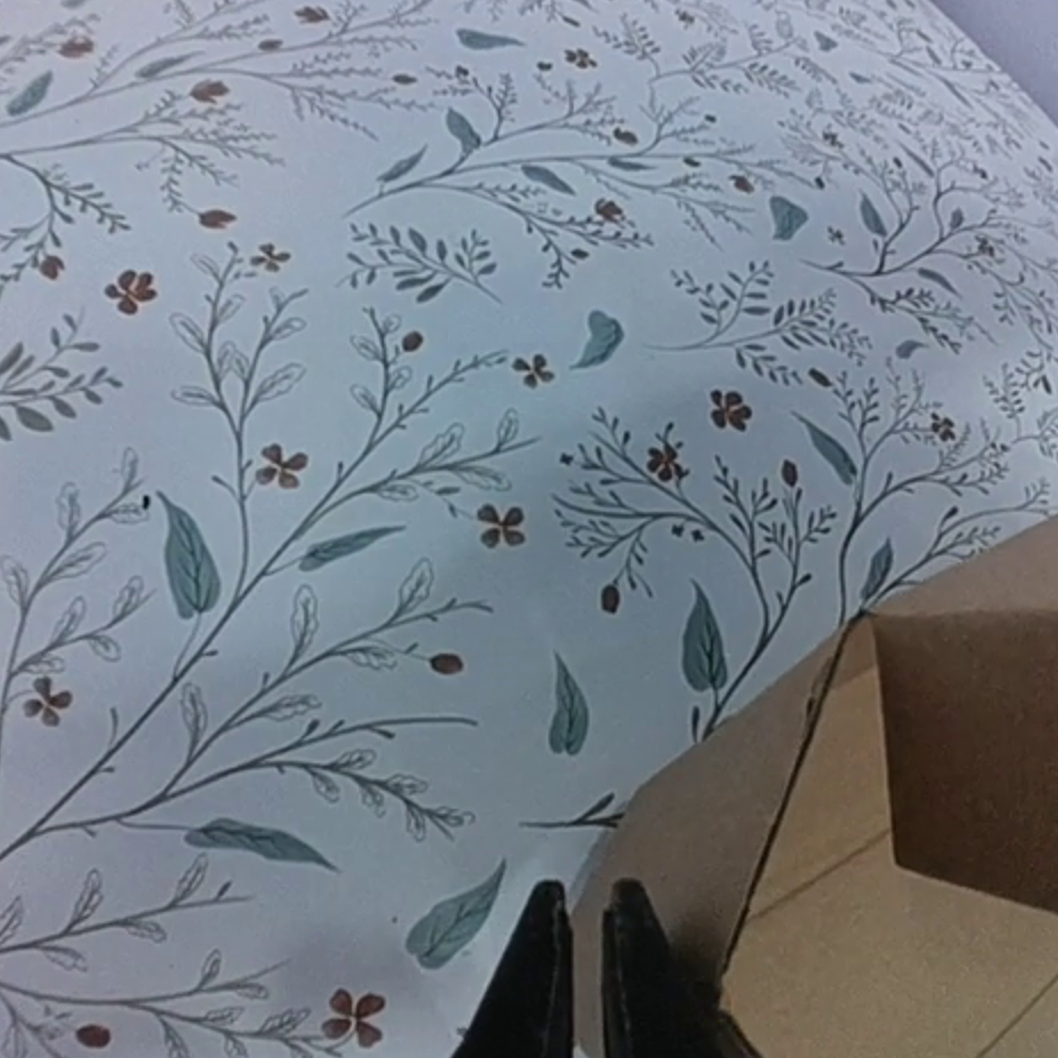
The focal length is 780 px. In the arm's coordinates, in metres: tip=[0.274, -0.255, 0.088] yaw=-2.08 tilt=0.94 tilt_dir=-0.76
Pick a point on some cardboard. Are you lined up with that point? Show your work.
Cardboard: at (1002, 846)
Where the gripper would land if lowered vertically: (589, 917)
Offset right in the image ~ 0.048 m
Offset up in the image ~ 0.006 m
Image right, in the arm's axes = (cos(yaw), sin(yaw)) = (cos(-2.08), sin(-2.08)) = (-0.487, -0.873)
Image up, in the arm's axes = (-sin(yaw), cos(yaw)) = (0.873, -0.487)
Move = offset right * image right + offset up * image up = 0.048 * (-0.487, -0.873) + 0.006 * (0.873, -0.487) = (-0.018, -0.045) m
New position = tip + move = (0.274, -0.255) + (-0.018, -0.045) = (0.256, -0.300) m
Distance to move = sqrt((-0.018)**2 + (-0.045)**2) = 0.048 m
Lined up (within 0.02 m)? 0.048 >= 0.02, so no
